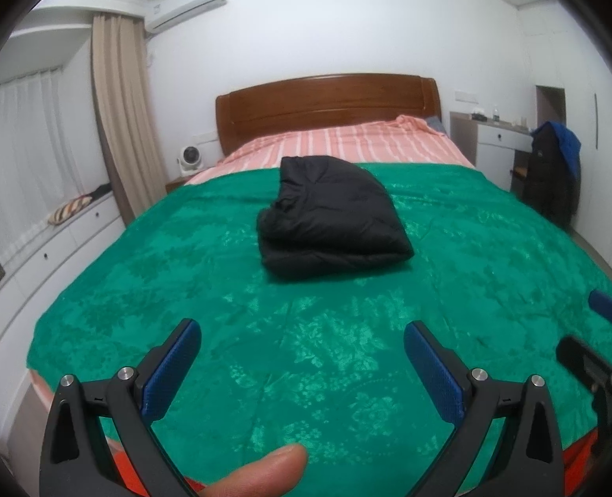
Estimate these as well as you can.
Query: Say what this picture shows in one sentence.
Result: A gripper faces a bed with a green cover, on which a black, puffy, folded item is lying.
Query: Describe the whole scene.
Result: A bedroom is seen from behind a two-fingered gripper with blue pads, with a person's fingertip at the bottom edge. A folded black padded item lies on a bed with a green cover and a wooden headboard. Around the bed are a curtained window, white cabinets and dark clothing hanging on the right.
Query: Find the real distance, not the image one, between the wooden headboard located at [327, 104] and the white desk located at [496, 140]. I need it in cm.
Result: 135.7 cm
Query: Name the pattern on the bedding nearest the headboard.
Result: White stripes on pink
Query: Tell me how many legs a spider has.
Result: A spider has eight legs.
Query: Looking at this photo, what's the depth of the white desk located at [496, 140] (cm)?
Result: 126.0 cm
